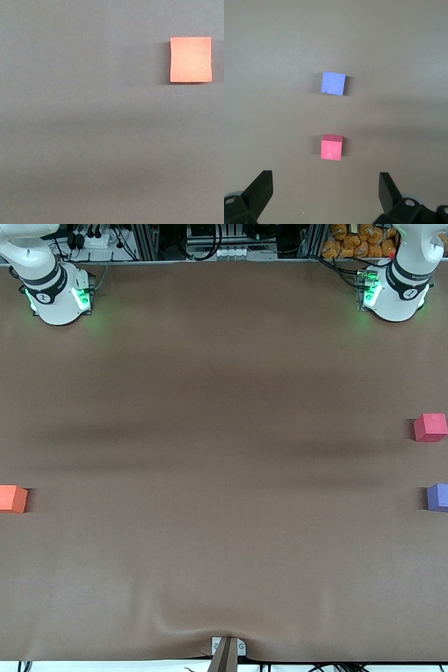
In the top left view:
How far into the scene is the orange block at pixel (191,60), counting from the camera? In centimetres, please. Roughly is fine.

Somewhere near 56cm.

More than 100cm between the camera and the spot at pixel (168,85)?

no

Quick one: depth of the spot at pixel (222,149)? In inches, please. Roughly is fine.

Depth: 24in.

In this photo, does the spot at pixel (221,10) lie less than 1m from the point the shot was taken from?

yes

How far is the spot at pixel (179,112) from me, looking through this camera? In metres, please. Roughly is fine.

It's 0.62m away.

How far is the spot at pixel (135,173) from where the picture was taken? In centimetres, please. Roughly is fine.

It's about 64cm away.

